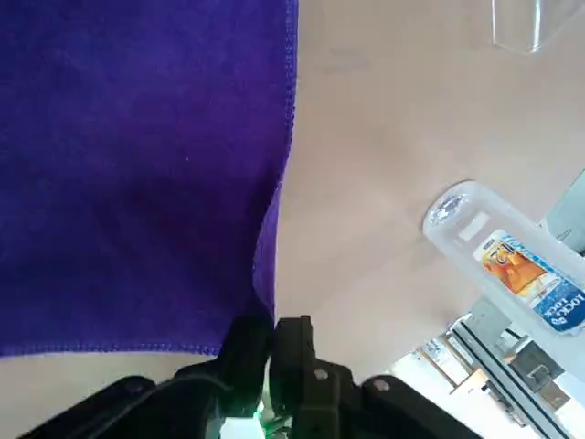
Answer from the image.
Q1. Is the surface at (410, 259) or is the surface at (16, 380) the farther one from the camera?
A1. the surface at (410, 259)

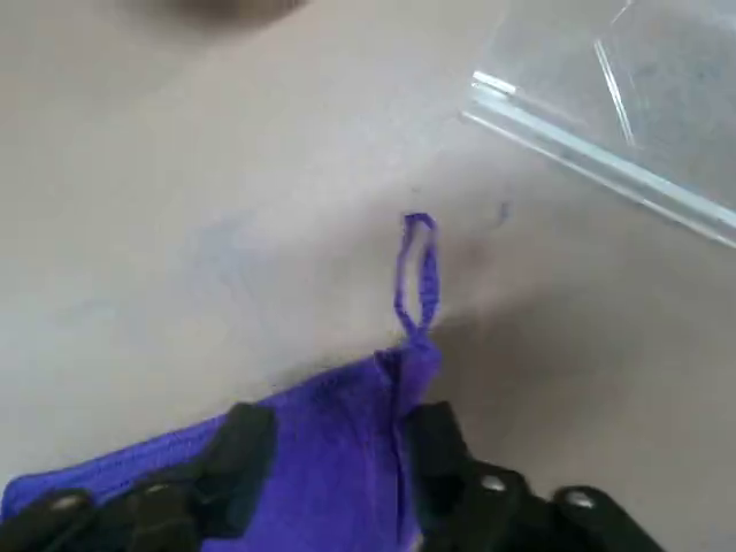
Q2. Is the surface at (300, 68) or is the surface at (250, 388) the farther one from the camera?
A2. the surface at (250, 388)

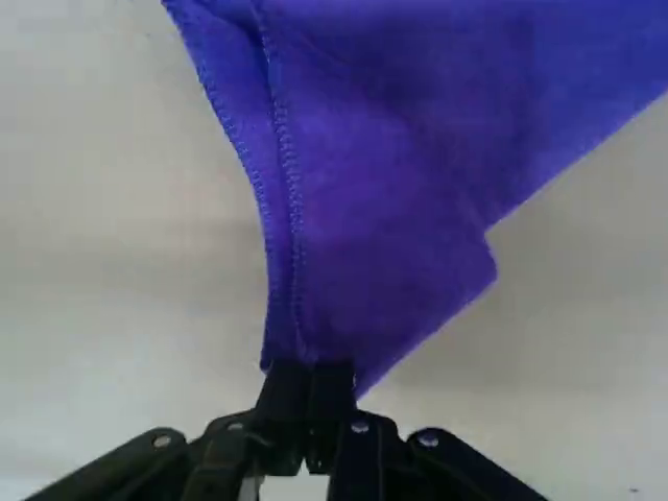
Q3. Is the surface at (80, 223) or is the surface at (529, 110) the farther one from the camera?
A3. the surface at (80, 223)

